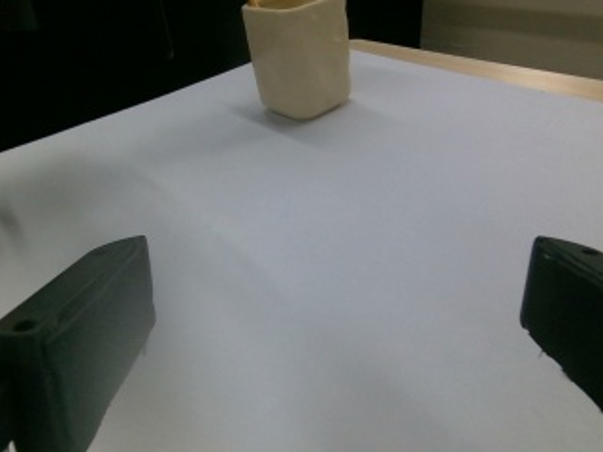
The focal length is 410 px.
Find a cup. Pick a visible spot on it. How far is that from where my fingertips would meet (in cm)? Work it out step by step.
Where the fingertips would meet: pixel (333, 249), depth ≈ 11.2 cm
Cup: pixel (298, 57), depth ≈ 38.4 cm
Forward = object depth - fingertip depth = 38.4 - 11.2 = 27.2 cm
Right of the fingertips ≈ -1.1 cm
Down from the fingertips ≈ -16.4 cm
Distance = sqrt(forward^2 + right^2 + down^2) = sqrt(27.2^2 + (-1.1)^2 + (-16.4)^2) = 31.8 cm
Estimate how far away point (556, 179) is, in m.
0.29
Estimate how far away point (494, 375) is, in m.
0.19
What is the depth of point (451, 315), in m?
0.22
